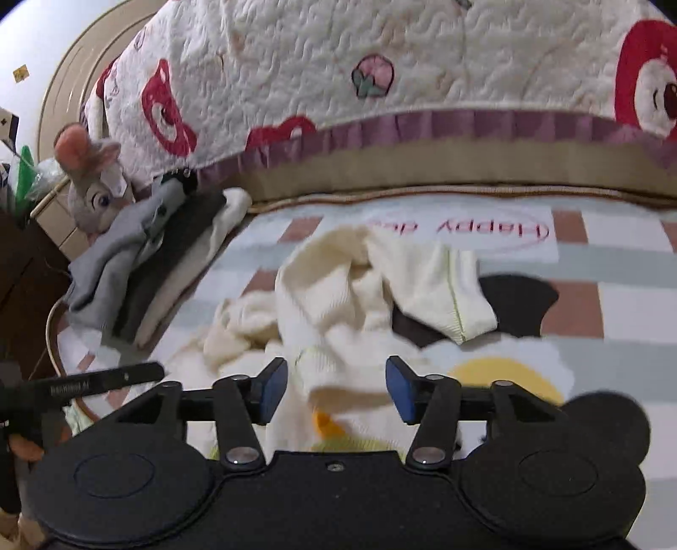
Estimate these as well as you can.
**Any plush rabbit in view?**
Yep

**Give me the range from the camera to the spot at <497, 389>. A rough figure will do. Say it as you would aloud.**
Three inches

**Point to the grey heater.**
Not found

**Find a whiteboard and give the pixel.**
Not in frame

